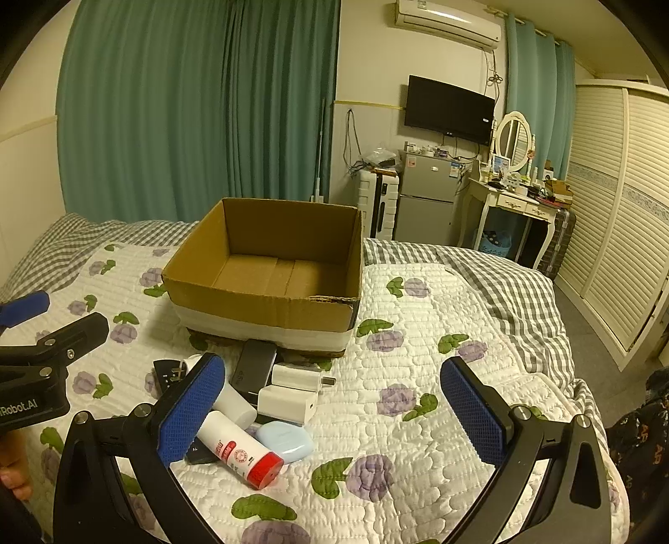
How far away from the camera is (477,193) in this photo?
64.50 inches

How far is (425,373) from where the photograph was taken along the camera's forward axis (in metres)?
0.287

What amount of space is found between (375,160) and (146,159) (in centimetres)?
143.4

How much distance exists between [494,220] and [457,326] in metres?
2.018

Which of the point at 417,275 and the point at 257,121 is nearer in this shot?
the point at 417,275

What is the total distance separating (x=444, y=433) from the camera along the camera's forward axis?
7.75 inches

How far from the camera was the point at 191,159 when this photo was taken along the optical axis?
1485 mm

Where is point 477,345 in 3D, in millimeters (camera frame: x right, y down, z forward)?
(190, 85, 298)

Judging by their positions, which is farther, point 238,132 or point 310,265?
point 238,132

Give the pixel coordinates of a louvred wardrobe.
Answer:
(627, 209)

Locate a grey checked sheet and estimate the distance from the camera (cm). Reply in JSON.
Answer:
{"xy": [502, 284], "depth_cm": 37.6}

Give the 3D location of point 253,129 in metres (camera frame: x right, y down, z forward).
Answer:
(-0.703, -1.312, 1.890)

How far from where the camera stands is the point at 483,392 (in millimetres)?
71

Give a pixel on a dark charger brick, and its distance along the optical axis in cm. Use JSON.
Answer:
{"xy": [255, 368], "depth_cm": 26.6}

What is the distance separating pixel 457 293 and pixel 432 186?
4.815ft

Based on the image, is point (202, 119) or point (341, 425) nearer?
point (341, 425)

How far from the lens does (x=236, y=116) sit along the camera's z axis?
5.919 ft

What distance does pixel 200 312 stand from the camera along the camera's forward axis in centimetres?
26.6

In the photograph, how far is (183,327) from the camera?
0.326 meters

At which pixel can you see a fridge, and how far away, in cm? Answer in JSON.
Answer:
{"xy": [427, 209], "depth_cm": 169.6}

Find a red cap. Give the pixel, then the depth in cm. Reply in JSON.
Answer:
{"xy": [266, 470], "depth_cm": 15.5}

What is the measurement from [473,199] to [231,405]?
2.151 metres

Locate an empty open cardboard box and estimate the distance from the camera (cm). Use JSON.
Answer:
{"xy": [268, 307], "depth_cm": 24.9}
